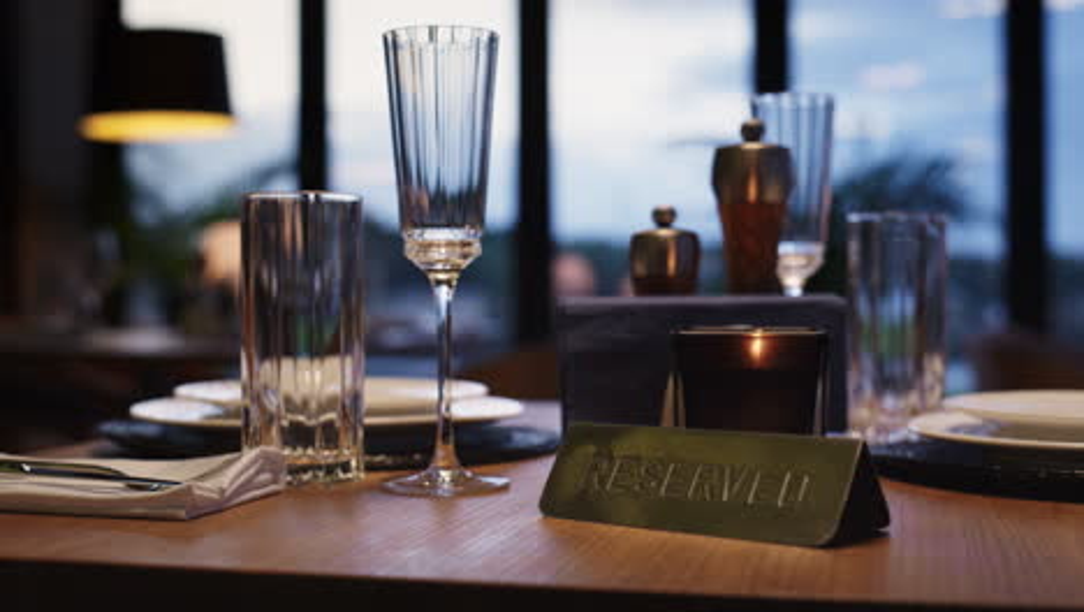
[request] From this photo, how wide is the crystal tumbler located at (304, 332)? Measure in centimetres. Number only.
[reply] 6.2
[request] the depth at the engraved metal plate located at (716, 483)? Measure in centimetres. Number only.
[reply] 82.3
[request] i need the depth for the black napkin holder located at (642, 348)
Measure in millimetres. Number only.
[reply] 1058
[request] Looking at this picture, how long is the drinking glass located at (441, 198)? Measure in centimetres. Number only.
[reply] 23.2
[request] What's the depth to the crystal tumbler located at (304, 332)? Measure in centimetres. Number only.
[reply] 94.8
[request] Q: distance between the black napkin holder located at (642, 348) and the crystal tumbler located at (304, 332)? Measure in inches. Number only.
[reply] 8.3
